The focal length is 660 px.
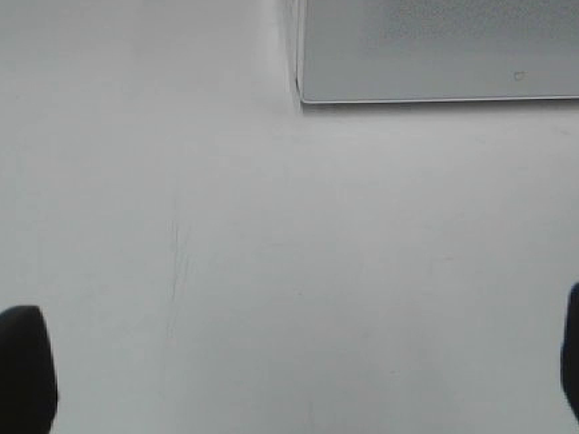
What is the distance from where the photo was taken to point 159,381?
0.392 meters

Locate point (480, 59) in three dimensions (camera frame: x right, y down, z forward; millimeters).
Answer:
(147, -121, 497)

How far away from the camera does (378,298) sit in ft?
1.395

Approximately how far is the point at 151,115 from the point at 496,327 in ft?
1.019

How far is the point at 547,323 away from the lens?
413 millimetres

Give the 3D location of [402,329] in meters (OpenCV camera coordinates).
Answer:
(0.070, 0.069, 0.411)

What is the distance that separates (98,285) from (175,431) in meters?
0.113

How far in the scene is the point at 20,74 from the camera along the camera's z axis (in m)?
0.569

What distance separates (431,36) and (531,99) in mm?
115

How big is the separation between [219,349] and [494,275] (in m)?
0.185

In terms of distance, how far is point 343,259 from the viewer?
444 millimetres

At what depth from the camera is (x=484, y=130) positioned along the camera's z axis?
20.59 inches

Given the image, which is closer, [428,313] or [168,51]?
[428,313]

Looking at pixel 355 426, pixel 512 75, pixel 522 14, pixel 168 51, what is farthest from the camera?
pixel 168 51

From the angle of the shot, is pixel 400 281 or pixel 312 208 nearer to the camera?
pixel 400 281

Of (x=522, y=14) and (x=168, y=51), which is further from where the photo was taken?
(x=168, y=51)

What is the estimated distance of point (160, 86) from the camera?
56.0 centimetres

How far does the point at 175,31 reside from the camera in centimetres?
60.9

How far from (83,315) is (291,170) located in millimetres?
178

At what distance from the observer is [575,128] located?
20.58 inches

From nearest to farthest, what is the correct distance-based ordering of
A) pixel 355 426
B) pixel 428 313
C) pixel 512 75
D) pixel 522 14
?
pixel 355 426
pixel 428 313
pixel 522 14
pixel 512 75

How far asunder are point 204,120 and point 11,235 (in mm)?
167

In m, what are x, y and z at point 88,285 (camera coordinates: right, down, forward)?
(-0.129, 0.043, 0.434)
